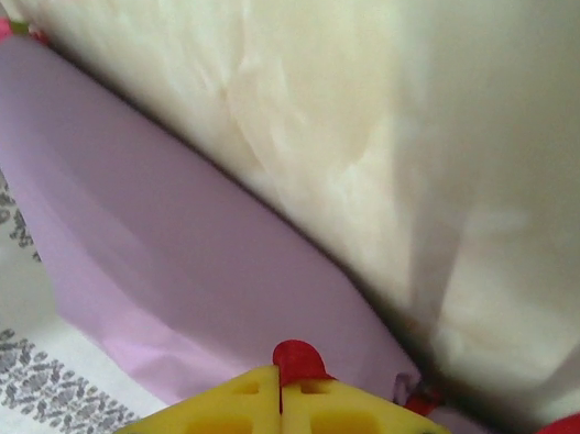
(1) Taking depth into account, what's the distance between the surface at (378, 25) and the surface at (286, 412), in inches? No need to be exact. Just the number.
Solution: 3
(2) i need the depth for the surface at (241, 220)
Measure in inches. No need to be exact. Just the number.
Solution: 6
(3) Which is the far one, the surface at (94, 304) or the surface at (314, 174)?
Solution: surface at (94, 304)
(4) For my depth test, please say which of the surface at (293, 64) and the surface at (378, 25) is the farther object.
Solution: surface at (293, 64)
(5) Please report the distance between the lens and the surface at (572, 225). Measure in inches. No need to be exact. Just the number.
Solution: 3
